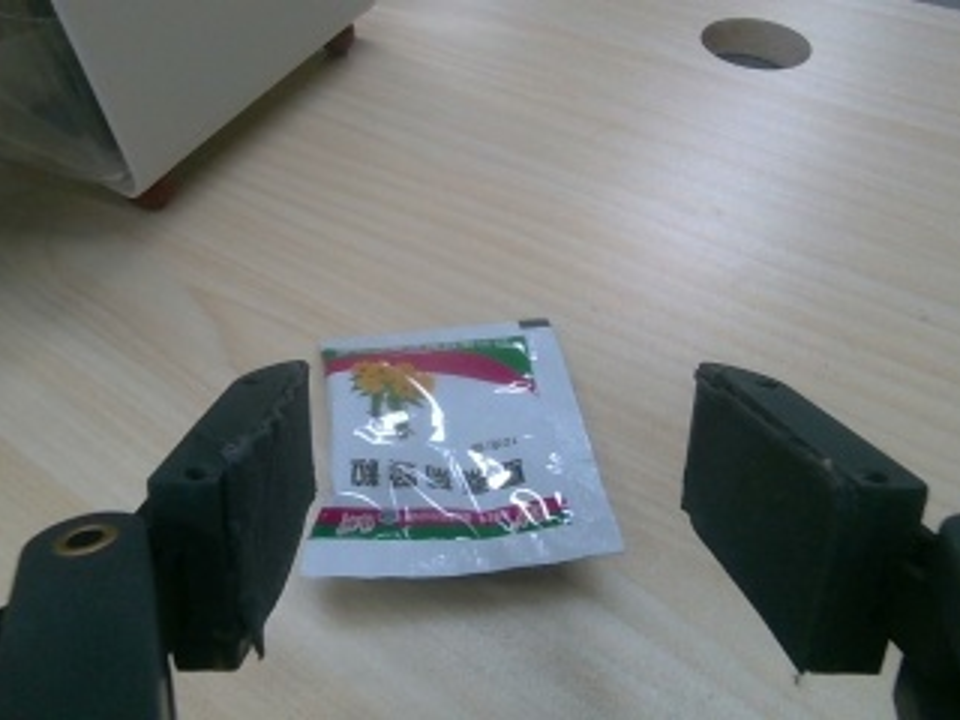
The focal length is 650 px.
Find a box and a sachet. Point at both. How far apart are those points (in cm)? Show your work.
Box: pixel (166, 76), depth ≈ 20.5 cm
Sachet: pixel (451, 448), depth ≈ 16.3 cm
Difference in the image plane ≈ 14.3 cm
Depth difference = 20.5 - 16.3 = 4.2 cm
Straight-line distance = sqrt(difference in the image plane^2 + depth difference^2) = sqrt(14.3^2 + 4.2^2) = 14.9 cm
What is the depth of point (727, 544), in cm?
9.0
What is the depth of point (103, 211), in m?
0.238
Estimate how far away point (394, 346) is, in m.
0.190
